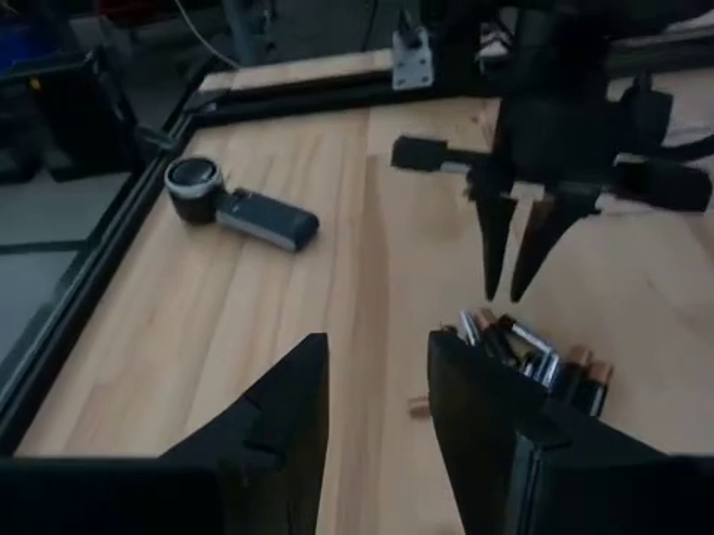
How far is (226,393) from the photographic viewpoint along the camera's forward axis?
0.353m

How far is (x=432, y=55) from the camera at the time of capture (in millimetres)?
648

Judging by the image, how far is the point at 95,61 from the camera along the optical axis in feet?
6.691

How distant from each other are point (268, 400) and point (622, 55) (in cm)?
68.1

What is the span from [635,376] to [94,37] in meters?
3.994

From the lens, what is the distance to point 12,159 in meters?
2.316

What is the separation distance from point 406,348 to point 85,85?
2.258 meters

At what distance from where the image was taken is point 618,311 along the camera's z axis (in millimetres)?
359

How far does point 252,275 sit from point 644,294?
12.48 inches

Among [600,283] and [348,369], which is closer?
[348,369]

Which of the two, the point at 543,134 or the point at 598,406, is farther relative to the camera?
the point at 598,406

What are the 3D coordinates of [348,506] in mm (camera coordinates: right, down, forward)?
(-5, 142, 285)

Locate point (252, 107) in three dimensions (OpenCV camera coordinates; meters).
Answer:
(-0.145, -0.220, 0.656)

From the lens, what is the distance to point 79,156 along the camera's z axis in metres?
2.260

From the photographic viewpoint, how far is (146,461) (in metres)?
0.035

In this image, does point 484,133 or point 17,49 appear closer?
point 484,133

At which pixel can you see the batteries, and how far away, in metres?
(539, 358), 0.332 metres

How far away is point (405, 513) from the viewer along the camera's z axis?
279mm
